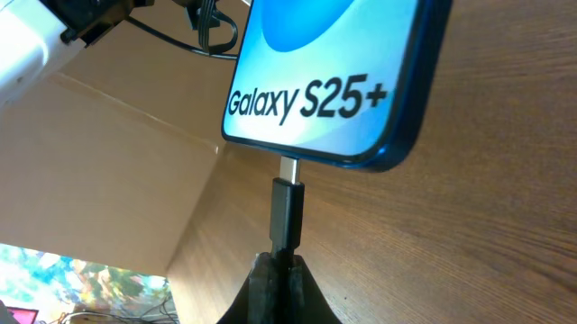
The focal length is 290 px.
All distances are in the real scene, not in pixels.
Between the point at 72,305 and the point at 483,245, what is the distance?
242.4 cm

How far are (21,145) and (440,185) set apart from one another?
0.806 meters

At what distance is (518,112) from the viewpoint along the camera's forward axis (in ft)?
0.850

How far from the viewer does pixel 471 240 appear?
24.7cm

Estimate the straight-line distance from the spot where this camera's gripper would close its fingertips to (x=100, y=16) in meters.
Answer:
0.201

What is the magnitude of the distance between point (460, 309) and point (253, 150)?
509 mm

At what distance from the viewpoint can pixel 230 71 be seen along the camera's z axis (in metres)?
0.796

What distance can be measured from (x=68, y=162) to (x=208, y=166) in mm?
324

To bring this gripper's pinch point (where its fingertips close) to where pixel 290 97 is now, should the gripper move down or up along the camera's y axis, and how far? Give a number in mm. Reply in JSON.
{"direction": "up", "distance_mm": 51}

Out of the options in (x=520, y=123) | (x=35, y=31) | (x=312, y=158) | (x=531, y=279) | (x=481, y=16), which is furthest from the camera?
(x=481, y=16)

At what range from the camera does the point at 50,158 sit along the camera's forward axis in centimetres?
65.6

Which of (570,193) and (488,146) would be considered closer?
(570,193)

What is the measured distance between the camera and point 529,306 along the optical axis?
0.666 feet

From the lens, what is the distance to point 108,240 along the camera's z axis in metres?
0.745

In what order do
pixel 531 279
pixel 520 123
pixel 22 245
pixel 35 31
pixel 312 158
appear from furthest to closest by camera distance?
pixel 22 245, pixel 520 123, pixel 531 279, pixel 35 31, pixel 312 158

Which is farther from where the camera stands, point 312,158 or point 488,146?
point 488,146

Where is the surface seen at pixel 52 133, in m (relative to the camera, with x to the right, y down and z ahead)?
(-0.523, -0.062, 0.649)

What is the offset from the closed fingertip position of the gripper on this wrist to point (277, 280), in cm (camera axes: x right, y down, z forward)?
(-0.2, -0.3, -1.6)

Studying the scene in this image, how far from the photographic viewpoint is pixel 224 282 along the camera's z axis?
1.774ft

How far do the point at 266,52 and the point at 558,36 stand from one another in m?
0.312

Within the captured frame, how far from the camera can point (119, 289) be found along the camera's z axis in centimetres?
198.9

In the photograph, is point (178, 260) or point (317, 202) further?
point (178, 260)

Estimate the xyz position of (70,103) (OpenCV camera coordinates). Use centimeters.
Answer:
(-48.5, -13.1, 65.3)

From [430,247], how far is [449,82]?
0.610 ft

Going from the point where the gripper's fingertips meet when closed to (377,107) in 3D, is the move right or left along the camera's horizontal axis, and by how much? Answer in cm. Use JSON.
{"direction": "right", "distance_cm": 1.6}

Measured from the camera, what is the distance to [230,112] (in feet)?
0.330

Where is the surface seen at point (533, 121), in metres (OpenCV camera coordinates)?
(0.211, -0.033, 0.247)
